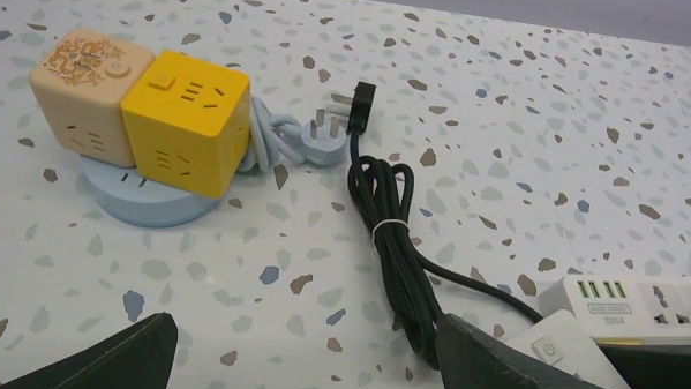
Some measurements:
**Question:** Gripper needs clearance from the black plug near (x=359, y=98). Right or left?
A: right B: left
**Answer:** B: left

**Question:** i want the peach cube near (x=82, y=82) where the white plug near (x=320, y=144) is. how far left/right, up/down and forward/back in camera terms?
A: right 0.134 m, down 0.014 m, forward 0.097 m B: left 0.134 m, down 0.014 m, forward 0.097 m
**Answer:** A: right 0.134 m, down 0.014 m, forward 0.097 m

**Question:** Measured from the camera's view, what's the offset of the black plug near (x=359, y=98) from the yellow cube socket near (x=181, y=117) in left/right, up/down and forward/back?
A: right 0.108 m, down 0.051 m, forward 0.122 m B: left 0.108 m, down 0.051 m, forward 0.122 m C: right 0.108 m, up 0.051 m, forward 0.122 m D: left 0.108 m, up 0.051 m, forward 0.122 m
**Answer:** C: right 0.108 m, up 0.051 m, forward 0.122 m

